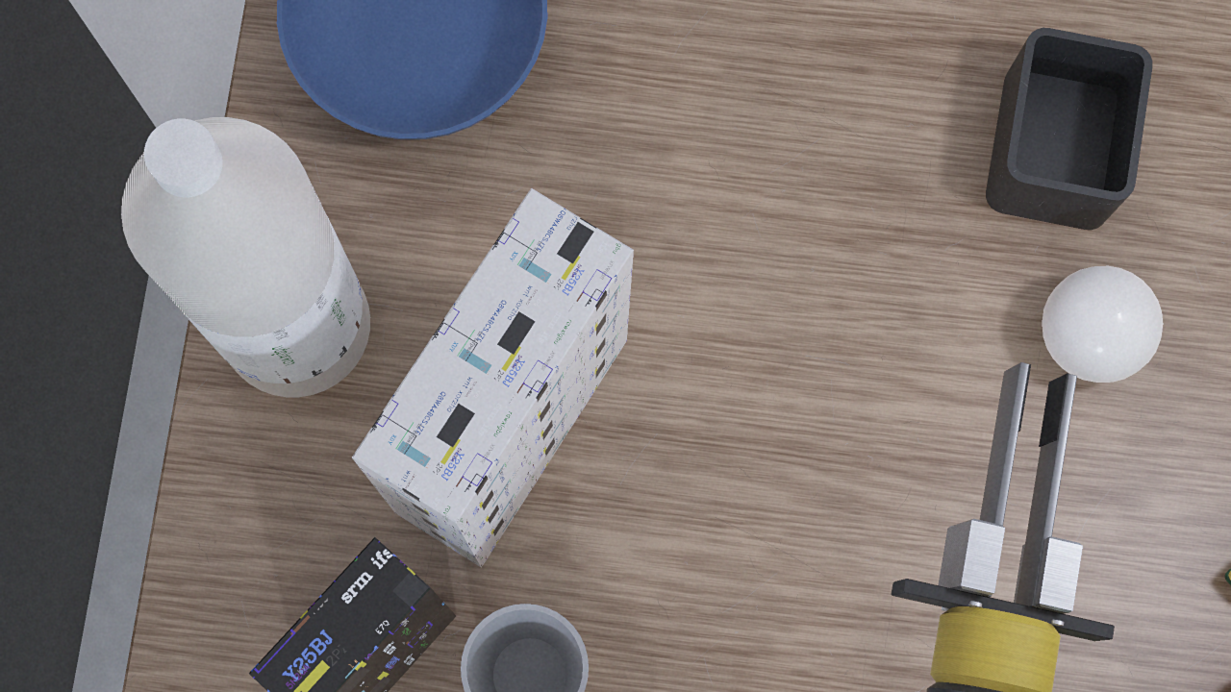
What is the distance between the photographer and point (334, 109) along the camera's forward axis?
1082mm

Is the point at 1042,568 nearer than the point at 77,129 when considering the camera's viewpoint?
Yes

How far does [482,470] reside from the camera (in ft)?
2.854

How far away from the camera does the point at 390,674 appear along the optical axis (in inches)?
39.19

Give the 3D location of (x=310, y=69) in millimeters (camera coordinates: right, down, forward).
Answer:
(-180, -163, 1097)

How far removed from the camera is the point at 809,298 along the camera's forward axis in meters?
1.095

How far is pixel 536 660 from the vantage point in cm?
104.2

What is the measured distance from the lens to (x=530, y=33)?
1.103 meters

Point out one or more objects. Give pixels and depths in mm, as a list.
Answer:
- box (358, 630): 881 mm
- ball (1102, 324): 1026 mm

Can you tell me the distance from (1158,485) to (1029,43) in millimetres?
266

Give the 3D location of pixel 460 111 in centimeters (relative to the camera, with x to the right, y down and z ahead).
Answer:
(-9.2, -13.9, 110.2)

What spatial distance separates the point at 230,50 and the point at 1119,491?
3.871ft

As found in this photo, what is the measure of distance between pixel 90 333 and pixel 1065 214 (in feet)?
3.207

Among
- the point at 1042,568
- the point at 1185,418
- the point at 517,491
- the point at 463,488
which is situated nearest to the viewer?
the point at 1042,568

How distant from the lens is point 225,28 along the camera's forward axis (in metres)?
1.946

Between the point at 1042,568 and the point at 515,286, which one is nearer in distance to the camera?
the point at 1042,568

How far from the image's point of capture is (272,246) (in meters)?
0.844

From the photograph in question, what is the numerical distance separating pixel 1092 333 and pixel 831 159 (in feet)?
0.627
